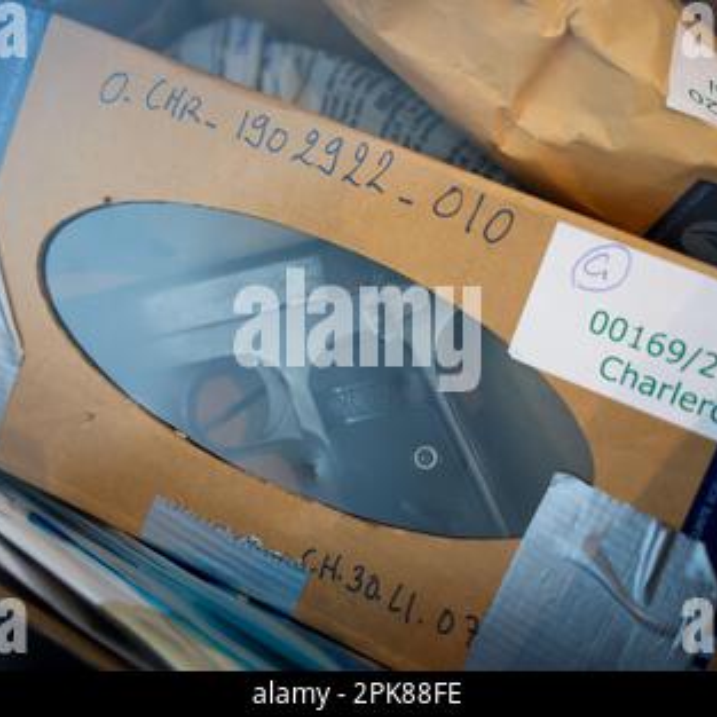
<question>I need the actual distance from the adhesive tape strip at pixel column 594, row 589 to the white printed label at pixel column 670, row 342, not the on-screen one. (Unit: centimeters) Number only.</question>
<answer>8.6</answer>
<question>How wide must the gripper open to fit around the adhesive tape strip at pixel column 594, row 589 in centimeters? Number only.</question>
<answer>6.7</answer>
